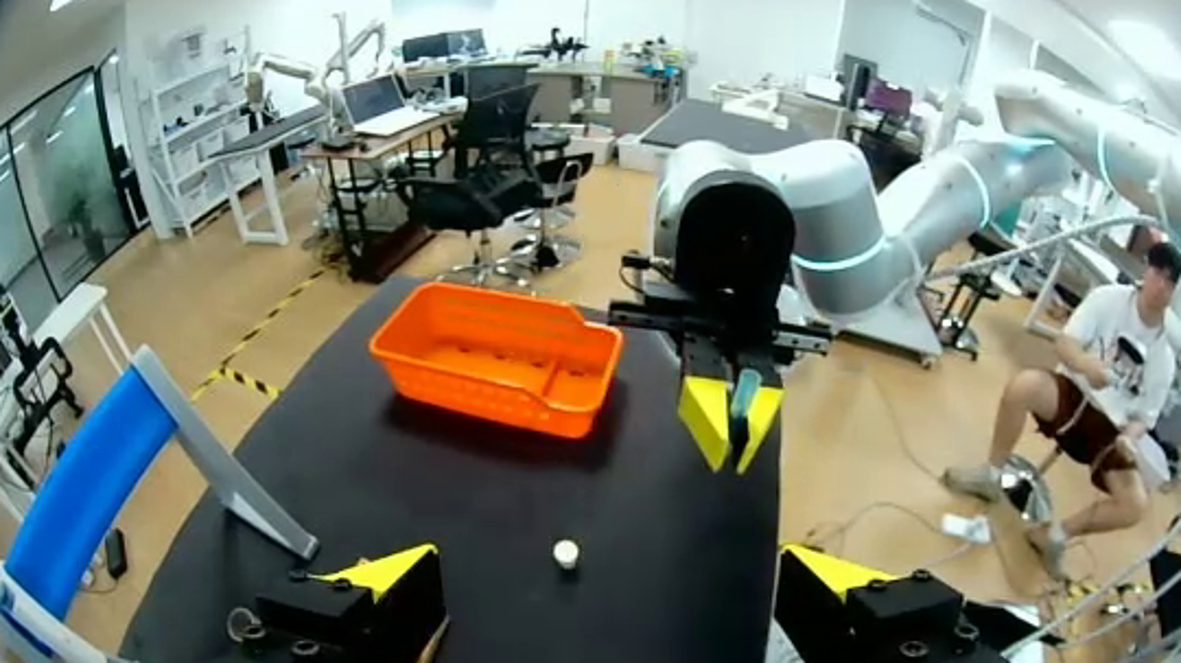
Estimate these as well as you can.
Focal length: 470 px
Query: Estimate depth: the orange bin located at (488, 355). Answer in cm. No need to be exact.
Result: 64 centimeters
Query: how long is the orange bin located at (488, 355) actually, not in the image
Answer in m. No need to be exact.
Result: 0.31 meters
